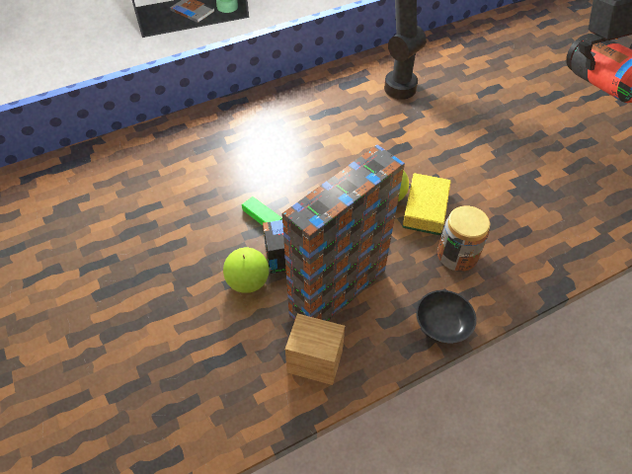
For my depth test, please say which of the sponge at pixel (427, 204) and the block at pixel (314, 349) is the farther object.
A) the sponge
B) the block
A
Which has the larger distance to the camera, the spot at pixel (442, 43) or the jar at pixel (463, 238)?
A) the jar at pixel (463, 238)
B) the spot at pixel (442, 43)
B
how far away is the spot at pixel (466, 65) from the camera in this shot
A) 139.4 cm
B) 542.0 cm
C) 1068.5 cm
D) 274.9 cm
A
Which is further off, the spot at pixel (101, 462) or the spot at pixel (395, 248)?
A) the spot at pixel (395, 248)
B) the spot at pixel (101, 462)
A
depth check: the spot at pixel (352, 427) vs the spot at pixel (481, 232), which is farther
A) the spot at pixel (481, 232)
B) the spot at pixel (352, 427)
B
What's the distance between the sponge at pixel (427, 204) and the block at pixel (314, 349)?
A) 39.0 cm
B) 76.0 cm
A
Give me the range from the camera to the spot at pixel (88, 408).
A) 44.4 cm
B) 22.6 cm
C) 87.2 cm
D) 11.5 cm
C
